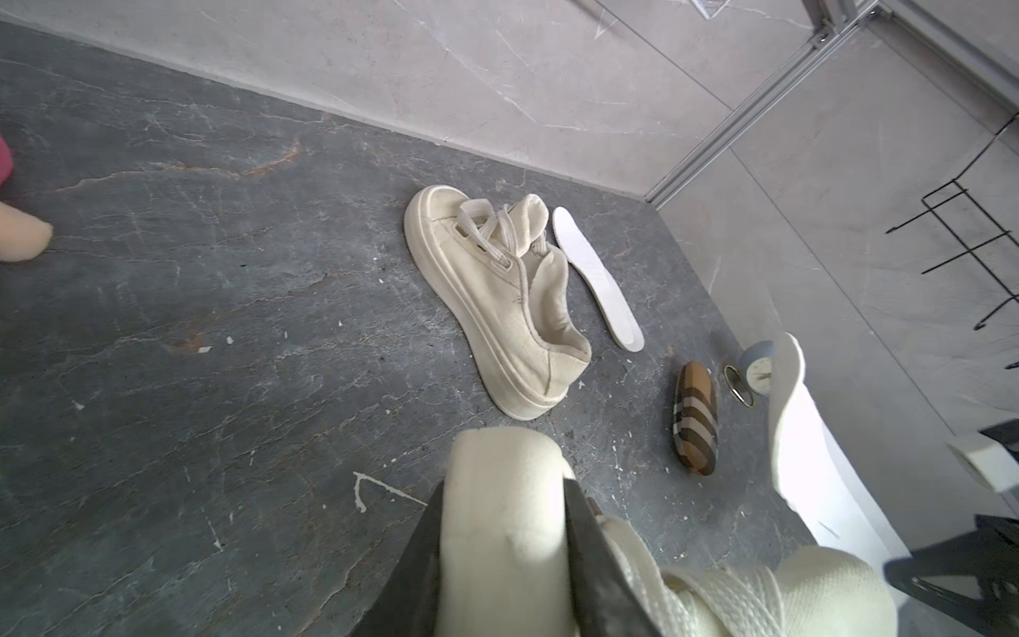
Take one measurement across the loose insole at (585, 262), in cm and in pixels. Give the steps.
Actual size ≈ 23.4 cm
Opposite edges: (554, 209), (639, 351)
Size in pixels = sqrt((639 - 554)^2 + (351 - 209)^2) = 165 px
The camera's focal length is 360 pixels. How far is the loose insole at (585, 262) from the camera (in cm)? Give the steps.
Distance from the camera = focal length * actual size / size in pixels = 360 * 23.4 / 165 = 51.1 cm
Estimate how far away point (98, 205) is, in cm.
24.4
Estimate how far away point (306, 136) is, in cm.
37.5
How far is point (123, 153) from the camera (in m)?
0.269
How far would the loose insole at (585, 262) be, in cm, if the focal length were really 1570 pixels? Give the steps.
Distance from the camera = focal length * actual size / size in pixels = 1570 * 23.4 / 165 = 222.7 cm
